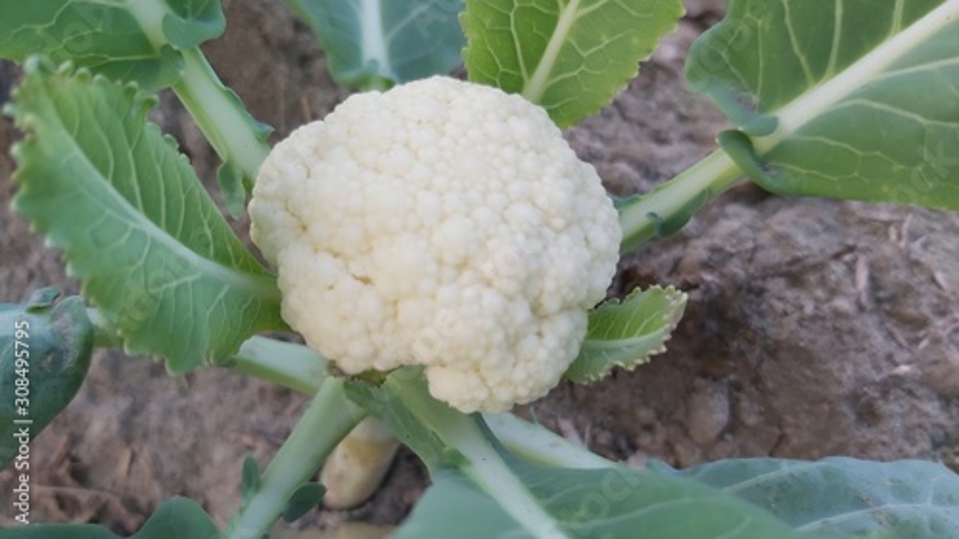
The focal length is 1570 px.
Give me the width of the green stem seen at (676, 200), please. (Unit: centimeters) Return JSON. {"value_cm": 1.9}
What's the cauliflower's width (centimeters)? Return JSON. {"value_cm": 13.6}
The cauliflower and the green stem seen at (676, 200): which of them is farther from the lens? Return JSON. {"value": "green stem"}
